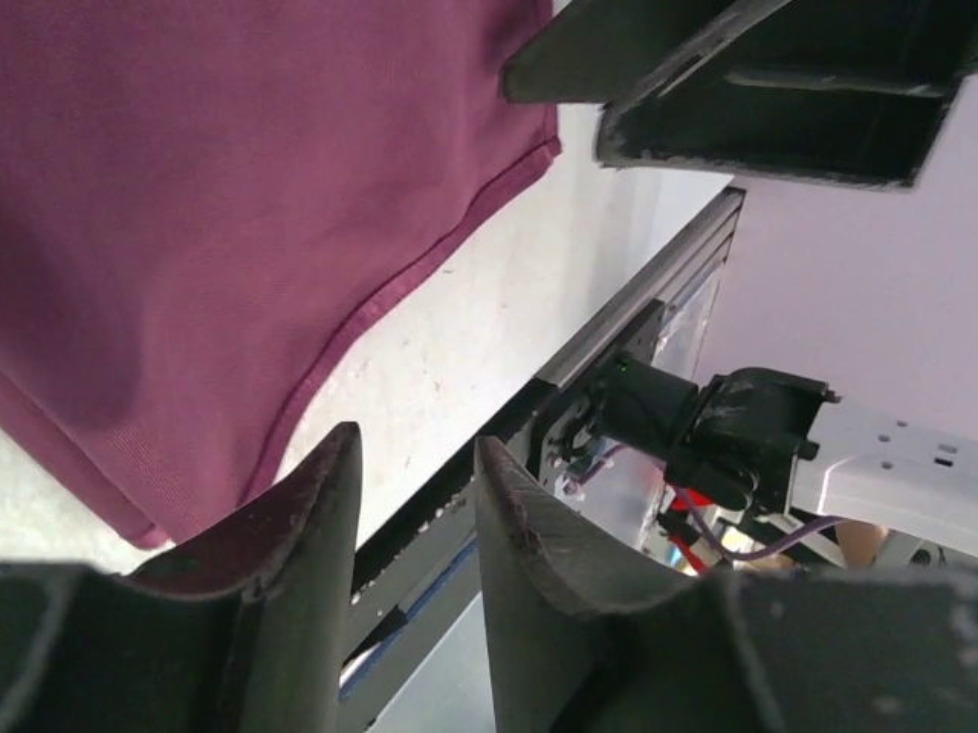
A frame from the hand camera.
### I want to know the distance between the gripper fingertips and the cloth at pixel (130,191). Report lengths in inches.
3.5

